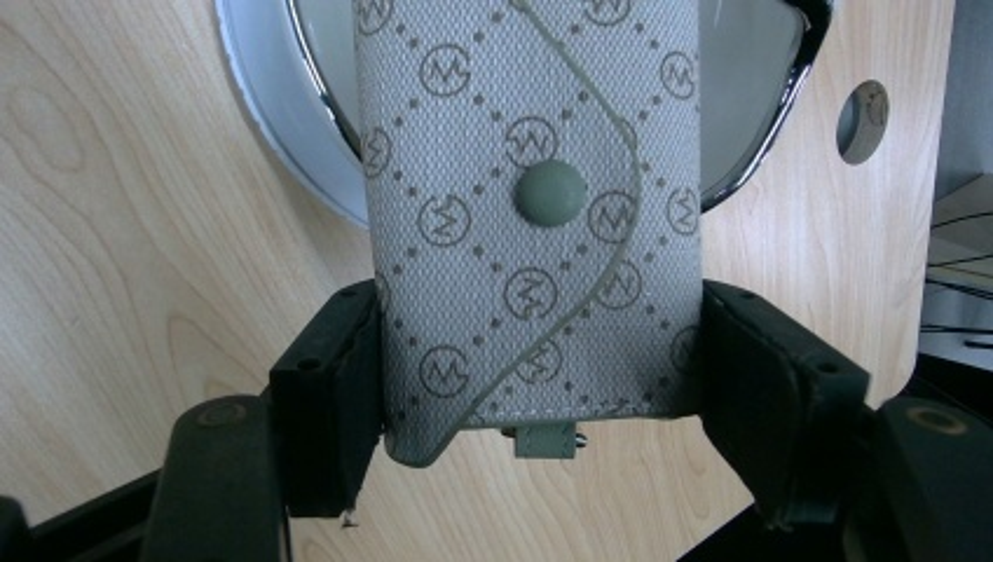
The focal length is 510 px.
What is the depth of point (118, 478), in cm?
18.2
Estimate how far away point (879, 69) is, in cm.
30.2
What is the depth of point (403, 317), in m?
0.078
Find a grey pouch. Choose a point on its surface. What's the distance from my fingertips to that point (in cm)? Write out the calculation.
Where the fingertips would meet: pixel (535, 310), depth ≈ 11.2 cm
Grey pouch: pixel (528, 211), depth ≈ 7.4 cm
Ahead = object depth − fingertip depth = 7.4 − 11.2 = -3.8 cm
Right of the fingertips ≈ -0.4 cm
Down from the fingertips ≈ -1.7 cm
Distance = √(ahead² + right² + down²) = √((-3.8)² + (-0.4)² + (-1.7)²) = 4.2 cm
